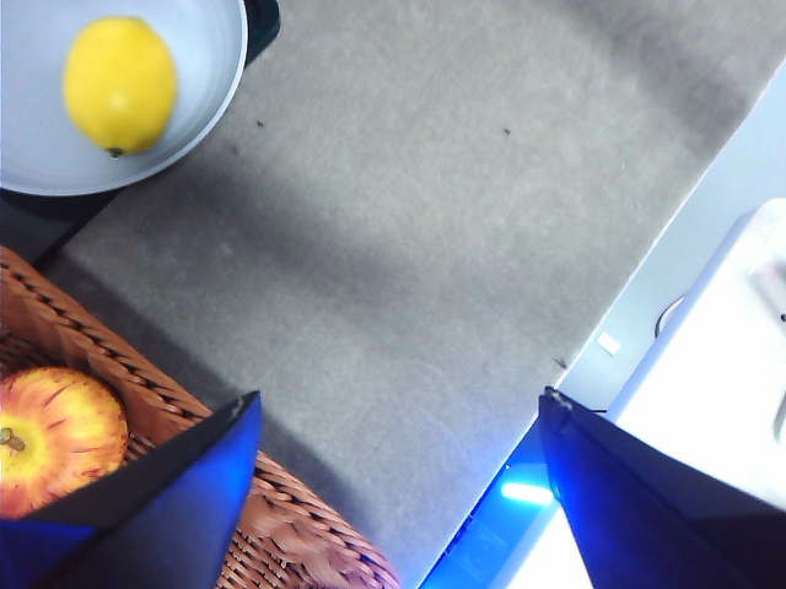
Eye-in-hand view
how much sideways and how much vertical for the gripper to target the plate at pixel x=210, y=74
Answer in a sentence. To center the plate on the tool axis, the gripper moves 12.2 cm left and 7.9 cm up.
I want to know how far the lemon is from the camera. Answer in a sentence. Measured from the camera, the lemon is 29.9 cm away.
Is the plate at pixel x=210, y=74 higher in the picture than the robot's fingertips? Yes.
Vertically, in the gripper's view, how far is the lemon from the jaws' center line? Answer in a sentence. In the end effector frame, the vertical misalignment between the approach axis and the lemon is 7.3 cm up.
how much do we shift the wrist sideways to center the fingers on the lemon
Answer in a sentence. The sideways correction needed to align the end effector with the lemon is 15.1 cm left.
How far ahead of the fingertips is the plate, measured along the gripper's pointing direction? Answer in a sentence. In the gripper's forward direction, the gap from the tips to the plate measures 27.0 cm.
